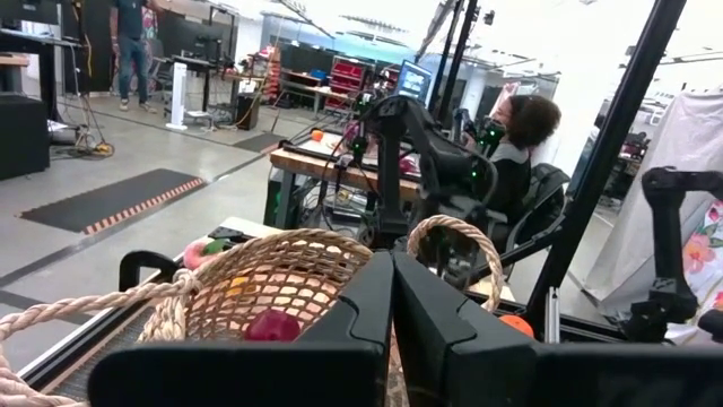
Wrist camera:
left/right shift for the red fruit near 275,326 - 0.13 metres to the left
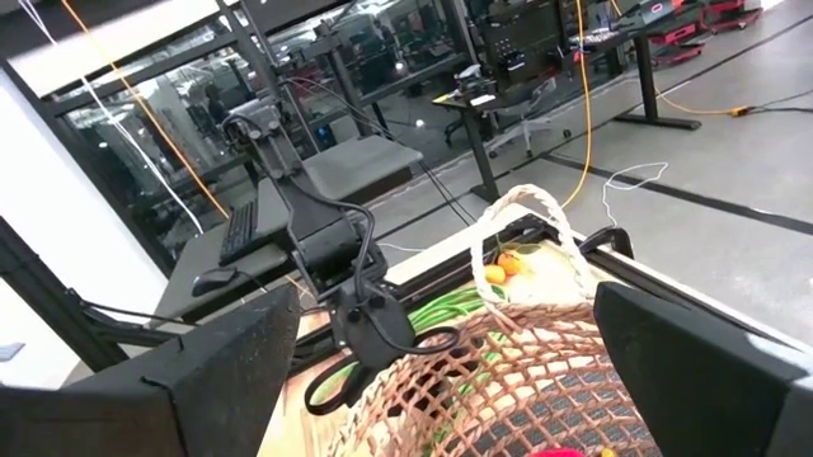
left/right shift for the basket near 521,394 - 0.10 metres to the right
